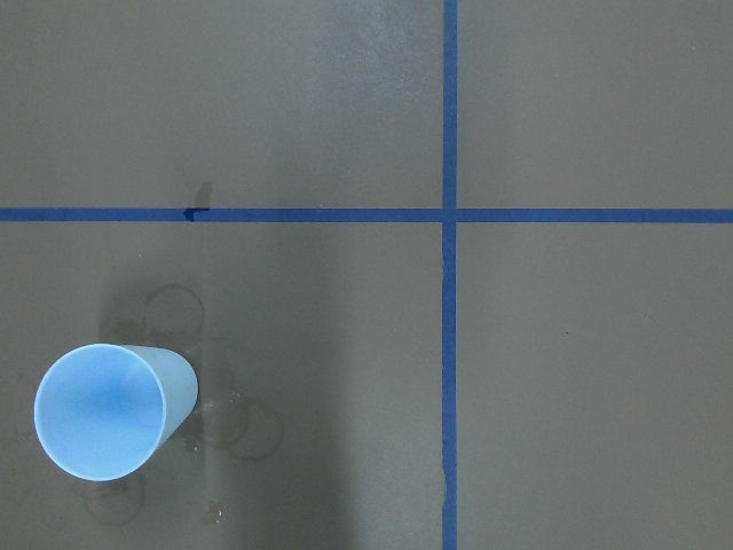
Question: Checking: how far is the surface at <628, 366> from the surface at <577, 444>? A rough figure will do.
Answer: I get 0.06 metres.

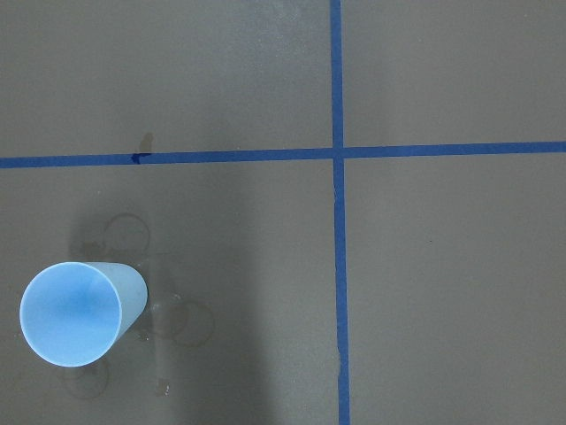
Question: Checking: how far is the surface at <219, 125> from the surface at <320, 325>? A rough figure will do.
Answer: I get 0.21 metres.

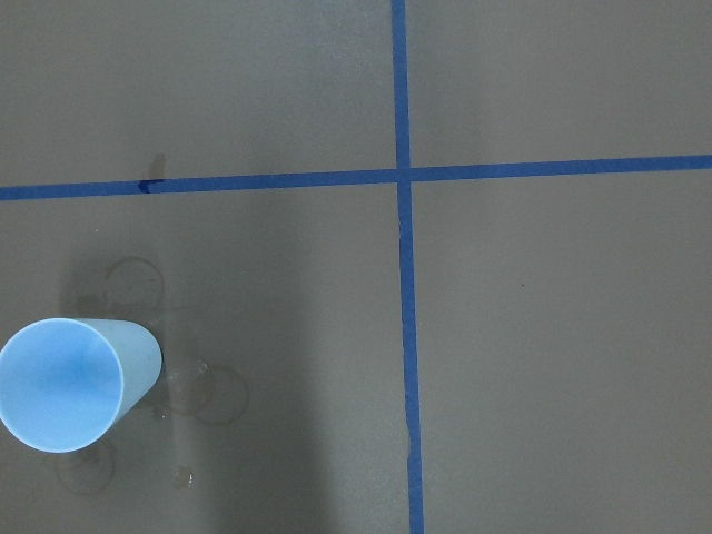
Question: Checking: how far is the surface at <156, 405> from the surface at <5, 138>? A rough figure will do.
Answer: I get 0.22 metres.

